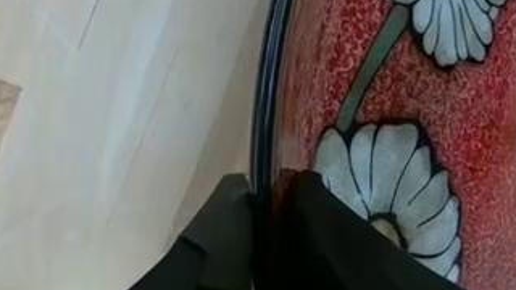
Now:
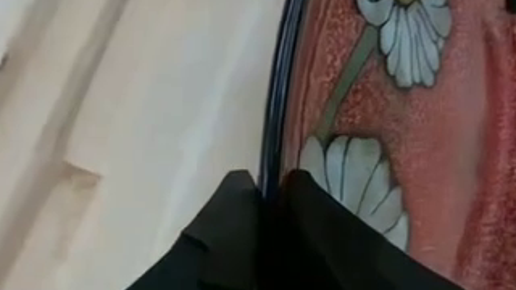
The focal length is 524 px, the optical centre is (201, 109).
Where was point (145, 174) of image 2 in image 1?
[80, 83]
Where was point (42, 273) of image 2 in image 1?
out of view
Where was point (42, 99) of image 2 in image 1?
out of view
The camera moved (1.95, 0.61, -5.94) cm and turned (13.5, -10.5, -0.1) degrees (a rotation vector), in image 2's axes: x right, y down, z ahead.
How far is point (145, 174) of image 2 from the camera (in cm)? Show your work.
Same point in image 1: (80, 83)
Lens distortion: small
Without the rotation = (80, 83) rotated by (-13.5, 10.5, 0.1) degrees = (177, 207)
Parallax in y = 207 − 174 = 33 px
Pixels from centre = 207 − 109 = 98 px
Depth = (focal length × move down − pixels from centre × move ahead) / parallax = (524 × 0.61 − 98 × (-5.94)) / 33 = (319.64 − (-582.12)) / 33 = 901.76 / 33 = 27.3 cm
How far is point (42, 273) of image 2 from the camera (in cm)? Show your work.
Same point in image 1: out of view, so can't triangulate
Depth by eye ≈ 26.6 cm
